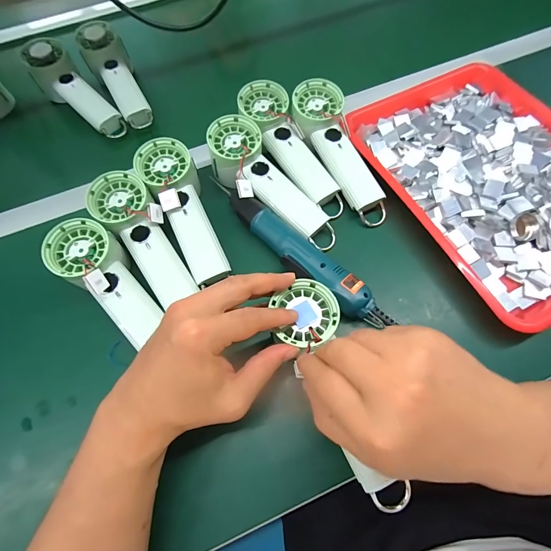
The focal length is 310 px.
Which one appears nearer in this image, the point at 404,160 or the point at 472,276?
the point at 472,276

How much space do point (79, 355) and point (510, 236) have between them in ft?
1.840

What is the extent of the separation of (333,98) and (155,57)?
3.131 feet

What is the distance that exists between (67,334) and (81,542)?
1.010 ft

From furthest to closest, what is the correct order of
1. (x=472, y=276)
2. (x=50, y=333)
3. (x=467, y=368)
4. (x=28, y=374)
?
(x=50, y=333) → (x=28, y=374) → (x=472, y=276) → (x=467, y=368)

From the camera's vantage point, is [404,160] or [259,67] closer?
[404,160]

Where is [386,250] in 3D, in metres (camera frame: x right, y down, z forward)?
(0.130, -0.030, 0.365)

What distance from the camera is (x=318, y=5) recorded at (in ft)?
3.788

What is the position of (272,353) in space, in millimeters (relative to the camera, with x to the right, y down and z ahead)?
(-2, 62, 247)

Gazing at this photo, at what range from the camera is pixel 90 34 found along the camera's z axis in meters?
0.466

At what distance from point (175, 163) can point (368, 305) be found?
0.268 m

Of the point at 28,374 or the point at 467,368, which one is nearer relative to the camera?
the point at 467,368

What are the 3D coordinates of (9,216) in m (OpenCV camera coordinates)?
(-0.384, -0.086, 0.451)

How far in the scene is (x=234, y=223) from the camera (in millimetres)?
387

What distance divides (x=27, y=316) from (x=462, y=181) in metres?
0.579

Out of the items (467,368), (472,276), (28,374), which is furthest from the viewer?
(28,374)

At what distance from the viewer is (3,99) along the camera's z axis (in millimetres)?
481

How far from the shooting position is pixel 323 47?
125.2 cm

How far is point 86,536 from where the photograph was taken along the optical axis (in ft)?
0.643

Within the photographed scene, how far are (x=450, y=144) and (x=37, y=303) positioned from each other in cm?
58.9

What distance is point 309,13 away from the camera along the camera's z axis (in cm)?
116.7

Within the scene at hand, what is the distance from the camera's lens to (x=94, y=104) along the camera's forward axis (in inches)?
18.14

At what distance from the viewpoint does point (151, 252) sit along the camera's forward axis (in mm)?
332
